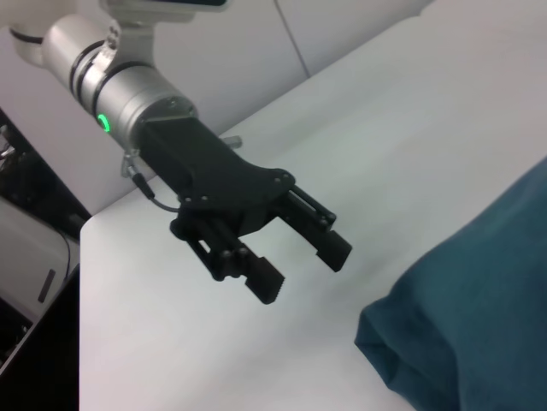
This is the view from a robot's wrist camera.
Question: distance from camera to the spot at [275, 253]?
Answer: 49.6 cm

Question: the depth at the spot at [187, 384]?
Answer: 41.7 cm

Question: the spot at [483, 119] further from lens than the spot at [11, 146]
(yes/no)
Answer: no

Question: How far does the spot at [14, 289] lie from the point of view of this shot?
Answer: 157.7 cm

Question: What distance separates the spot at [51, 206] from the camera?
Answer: 156.9 cm

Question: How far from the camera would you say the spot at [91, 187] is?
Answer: 75.1 cm

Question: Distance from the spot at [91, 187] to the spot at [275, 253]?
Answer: 37.7 cm

